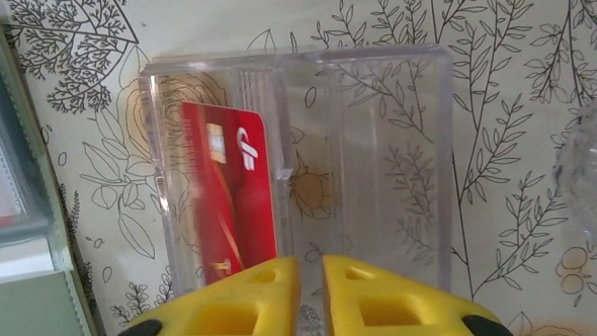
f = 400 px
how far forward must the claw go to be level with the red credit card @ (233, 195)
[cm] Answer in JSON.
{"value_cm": 2.5}
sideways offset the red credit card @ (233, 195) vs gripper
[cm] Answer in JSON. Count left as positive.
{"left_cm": 2.2}
